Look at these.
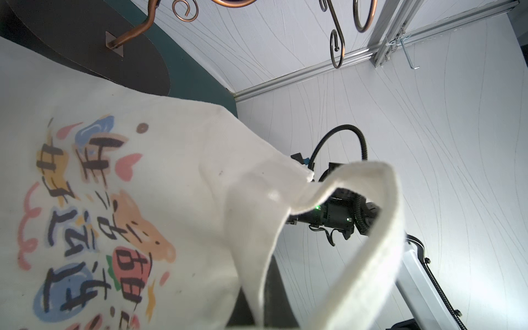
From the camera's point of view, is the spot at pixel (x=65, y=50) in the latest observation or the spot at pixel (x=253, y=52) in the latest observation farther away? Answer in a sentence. The spot at pixel (x=253, y=52) in the latest observation lies farther out.
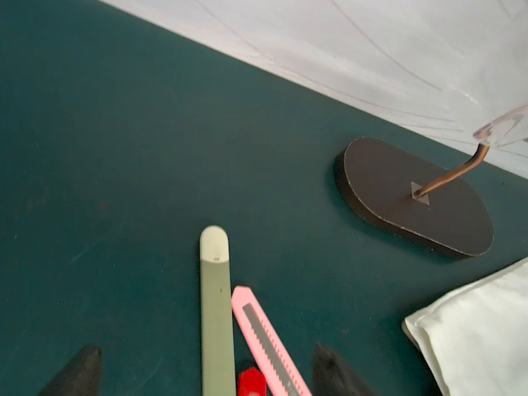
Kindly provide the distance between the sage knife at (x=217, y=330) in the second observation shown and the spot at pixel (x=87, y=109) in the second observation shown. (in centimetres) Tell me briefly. Looks like 25.5 cm.
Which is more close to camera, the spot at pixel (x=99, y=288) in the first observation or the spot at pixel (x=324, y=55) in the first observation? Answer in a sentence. That's the spot at pixel (x=99, y=288) in the first observation.
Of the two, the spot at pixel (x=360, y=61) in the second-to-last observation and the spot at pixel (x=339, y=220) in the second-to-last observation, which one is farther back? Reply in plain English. The spot at pixel (x=360, y=61) in the second-to-last observation, I'd say.
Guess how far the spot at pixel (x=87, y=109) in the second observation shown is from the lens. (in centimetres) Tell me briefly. 28.7 cm.
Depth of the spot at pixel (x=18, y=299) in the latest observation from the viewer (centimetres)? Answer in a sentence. I'd say 19.2 cm.
